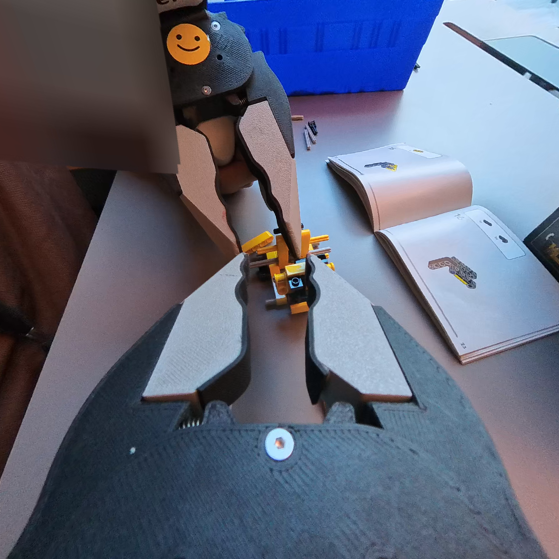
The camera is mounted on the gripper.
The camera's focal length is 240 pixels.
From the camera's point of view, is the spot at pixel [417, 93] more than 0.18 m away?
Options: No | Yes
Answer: Yes
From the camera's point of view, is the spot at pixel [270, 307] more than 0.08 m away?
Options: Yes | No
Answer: Yes
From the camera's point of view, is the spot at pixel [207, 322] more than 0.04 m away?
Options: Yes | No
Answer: Yes
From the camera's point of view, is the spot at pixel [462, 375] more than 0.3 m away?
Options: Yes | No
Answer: No
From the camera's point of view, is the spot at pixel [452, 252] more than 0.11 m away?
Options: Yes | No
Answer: Yes
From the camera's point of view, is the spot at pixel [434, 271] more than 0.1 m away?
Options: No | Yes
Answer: Yes
